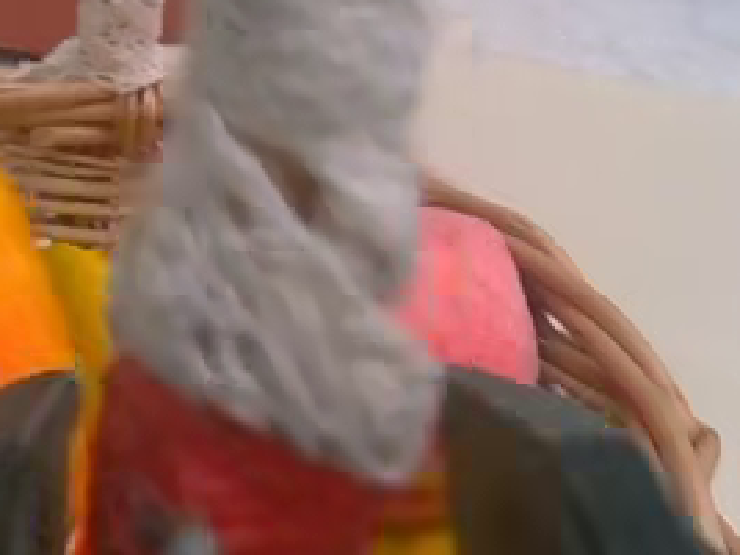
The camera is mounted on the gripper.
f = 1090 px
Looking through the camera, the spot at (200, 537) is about 7.6 centimetres away.
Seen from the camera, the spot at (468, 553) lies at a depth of 8.9 centimetres.
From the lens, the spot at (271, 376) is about 7.1 centimetres away.
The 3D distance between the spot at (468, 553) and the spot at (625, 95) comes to 64.5 centimetres.
